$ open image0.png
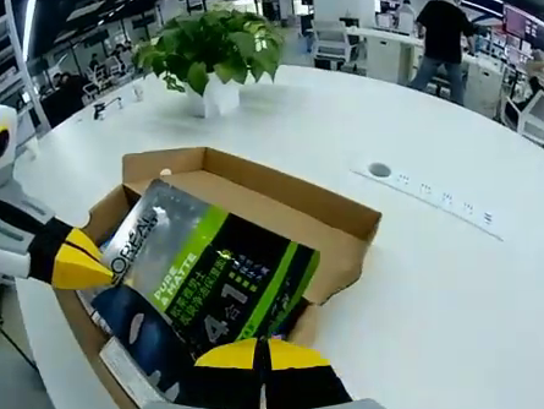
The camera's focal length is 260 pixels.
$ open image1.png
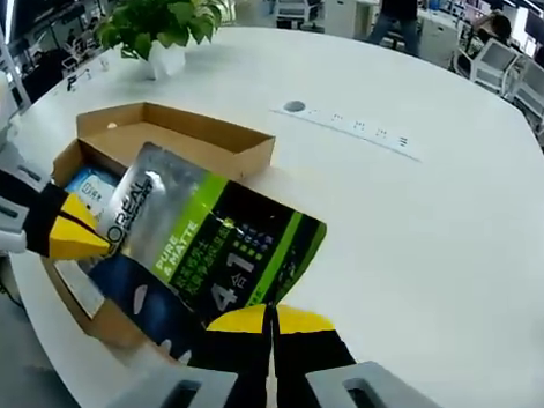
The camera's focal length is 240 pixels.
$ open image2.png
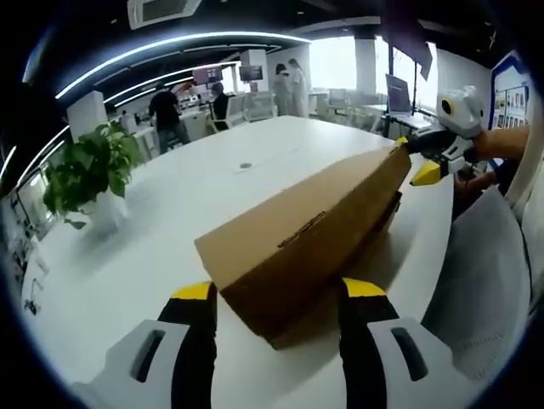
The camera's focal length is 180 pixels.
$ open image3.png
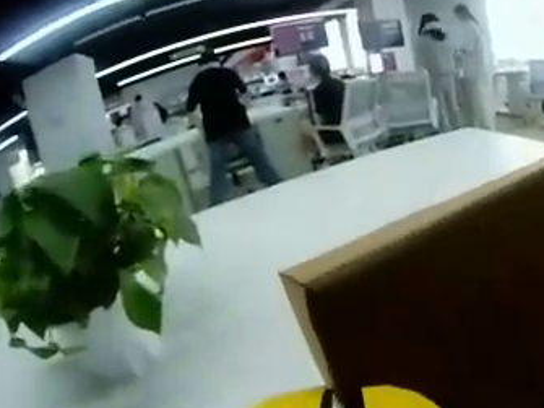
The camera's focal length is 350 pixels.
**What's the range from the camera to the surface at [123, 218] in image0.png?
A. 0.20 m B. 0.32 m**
B

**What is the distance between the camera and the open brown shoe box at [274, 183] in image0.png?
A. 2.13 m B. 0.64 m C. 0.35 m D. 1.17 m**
C

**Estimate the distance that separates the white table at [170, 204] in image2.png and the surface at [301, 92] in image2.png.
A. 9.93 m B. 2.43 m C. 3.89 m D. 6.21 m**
C

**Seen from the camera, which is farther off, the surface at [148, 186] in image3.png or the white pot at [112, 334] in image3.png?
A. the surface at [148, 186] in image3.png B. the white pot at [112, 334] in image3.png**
A

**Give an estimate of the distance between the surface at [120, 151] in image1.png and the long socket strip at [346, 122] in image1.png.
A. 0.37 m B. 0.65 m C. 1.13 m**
A

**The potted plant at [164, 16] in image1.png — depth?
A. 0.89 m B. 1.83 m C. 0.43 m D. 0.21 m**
C

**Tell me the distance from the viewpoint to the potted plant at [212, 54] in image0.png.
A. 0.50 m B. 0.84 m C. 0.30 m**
A

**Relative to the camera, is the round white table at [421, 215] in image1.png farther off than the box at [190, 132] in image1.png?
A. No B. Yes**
A

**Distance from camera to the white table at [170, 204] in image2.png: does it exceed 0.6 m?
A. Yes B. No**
B

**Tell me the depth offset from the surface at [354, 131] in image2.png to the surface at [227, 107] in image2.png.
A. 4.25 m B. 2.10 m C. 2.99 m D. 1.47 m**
D

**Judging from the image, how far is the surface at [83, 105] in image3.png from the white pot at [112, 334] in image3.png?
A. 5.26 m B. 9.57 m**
A

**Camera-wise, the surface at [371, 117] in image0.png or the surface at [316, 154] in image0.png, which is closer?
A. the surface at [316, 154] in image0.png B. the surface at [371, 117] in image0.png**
A

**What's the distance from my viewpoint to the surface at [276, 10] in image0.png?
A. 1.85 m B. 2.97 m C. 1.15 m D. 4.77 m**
D

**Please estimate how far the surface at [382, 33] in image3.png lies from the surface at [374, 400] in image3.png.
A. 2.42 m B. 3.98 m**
B

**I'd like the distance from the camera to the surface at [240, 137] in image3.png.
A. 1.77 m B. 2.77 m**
B

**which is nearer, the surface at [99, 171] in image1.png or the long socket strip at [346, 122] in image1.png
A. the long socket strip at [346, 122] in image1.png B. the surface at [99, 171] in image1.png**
B

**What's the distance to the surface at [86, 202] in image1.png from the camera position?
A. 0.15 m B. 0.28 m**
B

